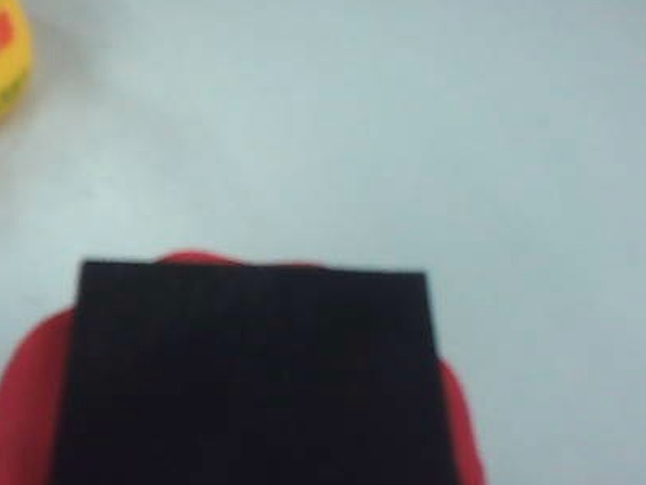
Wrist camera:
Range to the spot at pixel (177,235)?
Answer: 12.5 cm
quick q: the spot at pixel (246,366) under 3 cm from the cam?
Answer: no
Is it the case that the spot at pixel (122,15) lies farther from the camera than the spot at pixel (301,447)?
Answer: yes
